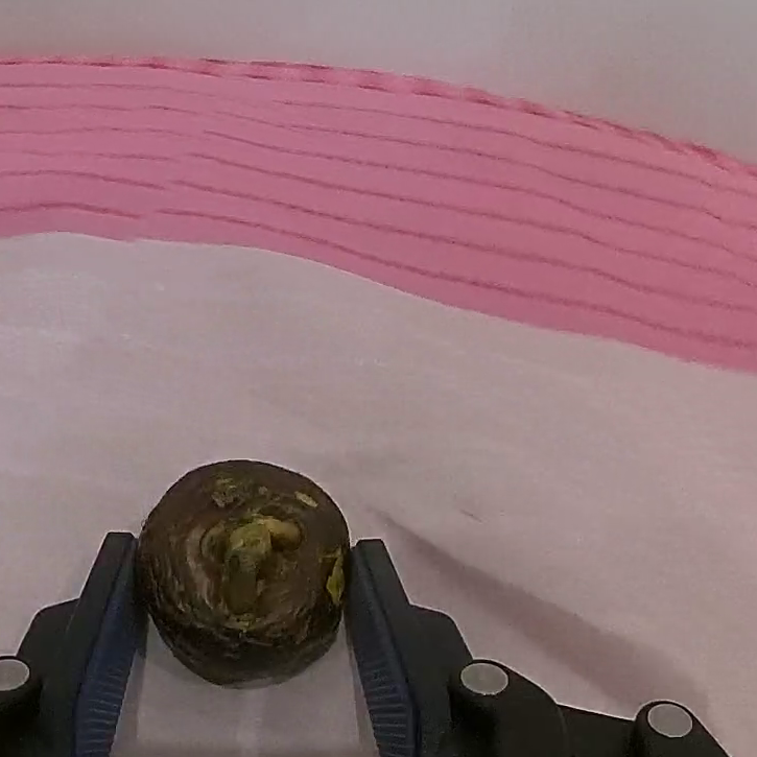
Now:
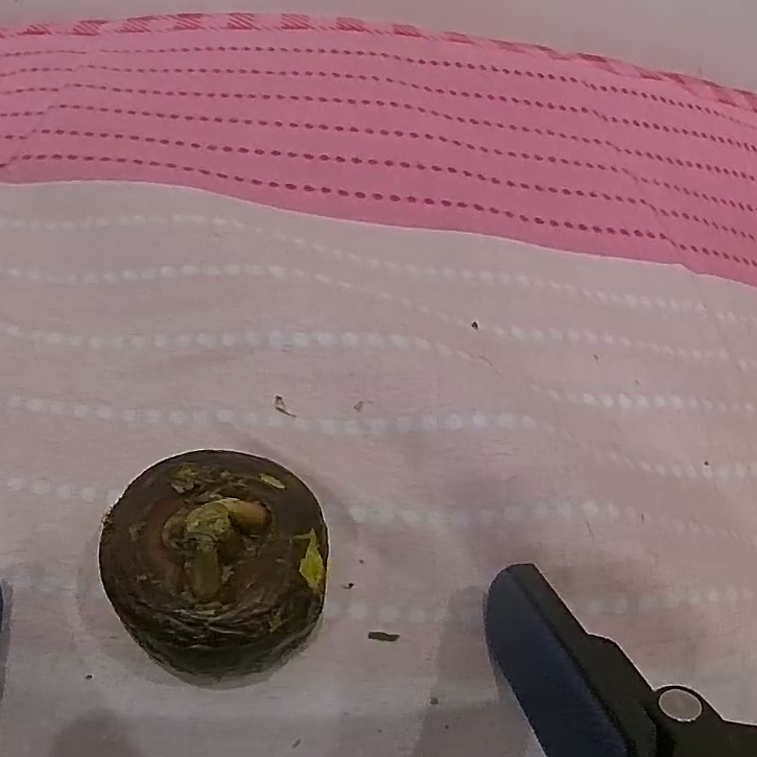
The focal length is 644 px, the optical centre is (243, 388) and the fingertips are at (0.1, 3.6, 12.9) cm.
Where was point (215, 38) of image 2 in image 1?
[346, 96]
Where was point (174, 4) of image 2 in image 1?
[298, 51]
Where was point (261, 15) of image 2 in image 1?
[389, 75]
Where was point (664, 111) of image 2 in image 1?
out of view
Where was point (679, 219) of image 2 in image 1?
out of view
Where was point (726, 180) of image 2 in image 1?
out of view
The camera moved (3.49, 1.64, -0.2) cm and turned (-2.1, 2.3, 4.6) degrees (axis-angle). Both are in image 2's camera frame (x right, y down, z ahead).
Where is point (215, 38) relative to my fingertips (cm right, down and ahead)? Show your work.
Match in image 1: (346, 96)
Lens distortion: too large to triangulate
Depth ~ 25.3 cm
Right of the camera ~ -1.2 cm
Down from the camera ~ -15.4 cm
From the fingertips = (right, down, depth) - fingertips = (-1.2, -15.4, 25.3) - (0.1, 3.6, 12.9) = (-1.3, -19.0, 12.4) cm
Would the fingertips close on that exact spot? no
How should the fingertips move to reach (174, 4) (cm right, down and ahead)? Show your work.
Match in image 1: (298, 51)
Lens distortion: too large to triangulate
Depth ~ 27.3 cm
Right of the camera ~ -3.4 cm
Down from the camera ~ -18.7 cm
From the fingertips = (right, down, depth) - fingertips = (-3.4, -18.7, 27.3) - (0.1, 3.6, 12.9) = (-3.5, -22.3, 14.4) cm
Would the fingertips close on that exact spot? no
